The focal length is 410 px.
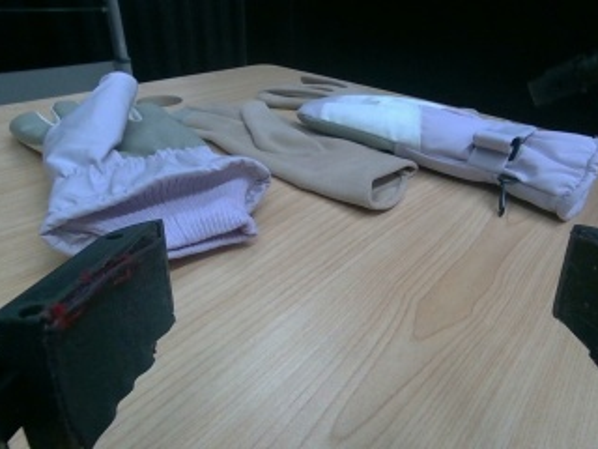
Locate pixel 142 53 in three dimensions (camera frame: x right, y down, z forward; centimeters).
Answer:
(-54.8, -60.4, 146.5)

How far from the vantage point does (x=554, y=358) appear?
6.40 inches

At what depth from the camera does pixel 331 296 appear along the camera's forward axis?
0.637 ft

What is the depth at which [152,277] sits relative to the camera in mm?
84

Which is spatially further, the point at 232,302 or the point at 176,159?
the point at 176,159

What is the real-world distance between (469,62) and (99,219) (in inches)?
21.21

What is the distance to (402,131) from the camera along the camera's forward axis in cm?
31.8

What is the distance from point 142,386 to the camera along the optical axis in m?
0.151

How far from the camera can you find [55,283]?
0.066 meters

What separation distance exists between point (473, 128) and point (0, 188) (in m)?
0.334

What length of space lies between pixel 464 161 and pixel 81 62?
4.947ft

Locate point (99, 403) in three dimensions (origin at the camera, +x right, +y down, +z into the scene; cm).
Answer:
(-3.2, 2.9, 6.8)

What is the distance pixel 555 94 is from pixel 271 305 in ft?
1.056

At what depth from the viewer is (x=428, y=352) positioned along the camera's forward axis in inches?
6.52

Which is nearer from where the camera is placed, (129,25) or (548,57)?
(548,57)

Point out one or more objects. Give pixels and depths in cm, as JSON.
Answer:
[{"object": "tan glove", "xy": [322, 156], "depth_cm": 32.0}]

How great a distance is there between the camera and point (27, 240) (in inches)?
9.06

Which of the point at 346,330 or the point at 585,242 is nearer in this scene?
the point at 585,242
